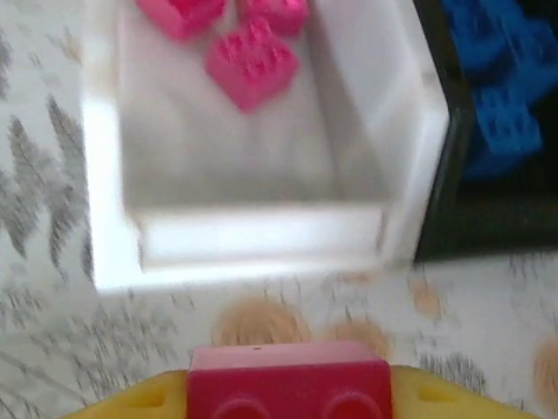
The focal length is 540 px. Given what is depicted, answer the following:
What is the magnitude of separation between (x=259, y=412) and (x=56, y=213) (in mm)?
167

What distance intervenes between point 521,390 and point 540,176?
0.12m

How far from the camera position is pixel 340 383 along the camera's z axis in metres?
0.08

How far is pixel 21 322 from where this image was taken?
0.20m

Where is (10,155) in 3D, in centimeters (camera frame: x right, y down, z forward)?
(-11.1, -2.2, 22.3)

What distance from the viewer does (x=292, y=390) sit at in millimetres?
79

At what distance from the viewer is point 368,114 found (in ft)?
0.74

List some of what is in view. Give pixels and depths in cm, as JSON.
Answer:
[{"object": "white rectangular plastic tray", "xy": [252, 234], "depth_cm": 19.3}, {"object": "magenta square plastic brick", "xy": [291, 416], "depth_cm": 7.8}]

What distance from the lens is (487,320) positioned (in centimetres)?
25.1

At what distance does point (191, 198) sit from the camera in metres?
0.23

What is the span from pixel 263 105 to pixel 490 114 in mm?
106

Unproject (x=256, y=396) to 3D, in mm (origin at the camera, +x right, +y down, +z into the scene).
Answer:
(-3, 27, 78)

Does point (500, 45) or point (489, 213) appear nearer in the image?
point (489, 213)

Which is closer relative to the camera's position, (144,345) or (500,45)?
(144,345)

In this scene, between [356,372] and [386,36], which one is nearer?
[356,372]

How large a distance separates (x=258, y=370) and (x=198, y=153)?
0.575 ft

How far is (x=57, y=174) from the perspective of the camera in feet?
0.74

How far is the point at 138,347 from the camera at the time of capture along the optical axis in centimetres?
20.5
